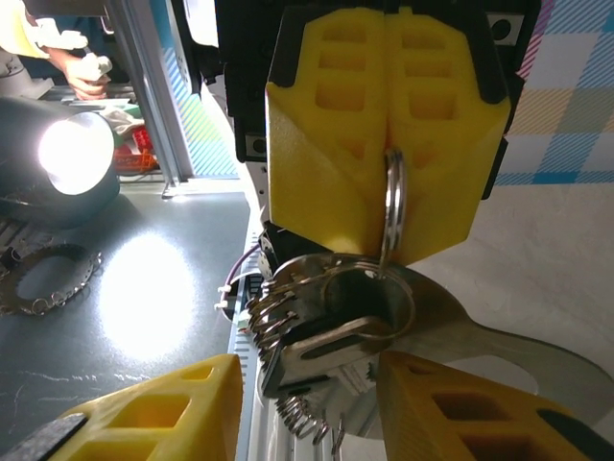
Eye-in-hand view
- the spot at pixel (453, 159) depth (from camera): 2.7 inches
- closer to camera (the spot at pixel (160, 350) vs the spot at pixel (474, 132)): The spot at pixel (474, 132)
- the spot at pixel (584, 353) vs the spot at pixel (301, 140) farther: The spot at pixel (584, 353)
- true distance the spot at pixel (301, 140) to the spot at pixel (457, 40): 1.9 inches
- the spot at pixel (342, 200) z-depth: 2.7 inches
